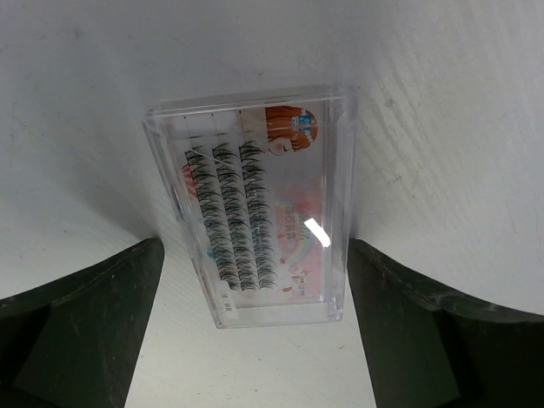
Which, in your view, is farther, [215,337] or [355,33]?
[215,337]

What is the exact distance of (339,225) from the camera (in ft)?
0.471

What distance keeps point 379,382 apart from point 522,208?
0.096 meters

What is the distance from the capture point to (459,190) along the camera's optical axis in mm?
135

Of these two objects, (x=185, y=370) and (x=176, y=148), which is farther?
(x=185, y=370)

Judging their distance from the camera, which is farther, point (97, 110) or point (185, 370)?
point (185, 370)

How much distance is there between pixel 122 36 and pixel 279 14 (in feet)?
0.148

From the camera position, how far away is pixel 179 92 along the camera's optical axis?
4.21 inches

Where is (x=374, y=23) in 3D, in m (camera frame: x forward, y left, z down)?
(0.096, -0.029, -0.051)

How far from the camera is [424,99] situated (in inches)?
4.37

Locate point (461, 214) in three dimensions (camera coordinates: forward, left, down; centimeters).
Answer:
(14.3, -7.9, 0.4)

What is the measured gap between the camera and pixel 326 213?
0.138m

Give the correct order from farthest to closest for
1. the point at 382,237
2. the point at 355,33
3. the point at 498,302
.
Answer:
1. the point at 498,302
2. the point at 382,237
3. the point at 355,33

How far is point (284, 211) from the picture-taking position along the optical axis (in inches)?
5.38

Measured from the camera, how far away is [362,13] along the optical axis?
95mm

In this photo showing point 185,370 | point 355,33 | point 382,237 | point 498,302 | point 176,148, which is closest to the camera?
point 355,33

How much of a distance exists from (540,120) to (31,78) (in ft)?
0.544

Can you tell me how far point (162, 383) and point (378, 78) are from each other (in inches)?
9.37

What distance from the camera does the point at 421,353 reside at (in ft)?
0.253

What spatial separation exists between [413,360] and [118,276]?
0.287 feet

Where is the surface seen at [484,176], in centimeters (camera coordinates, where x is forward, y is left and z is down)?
(13.1, -8.1, -1.1)

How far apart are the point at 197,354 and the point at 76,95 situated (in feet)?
0.551

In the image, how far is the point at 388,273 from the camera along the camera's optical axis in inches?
3.91
